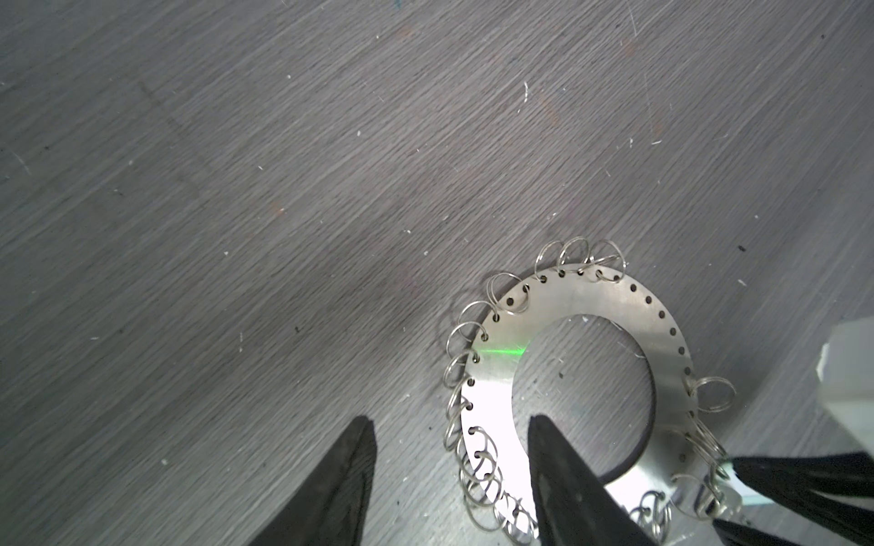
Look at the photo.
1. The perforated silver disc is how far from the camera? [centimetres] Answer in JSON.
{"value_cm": 17.6}
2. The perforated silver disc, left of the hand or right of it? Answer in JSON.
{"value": "right"}
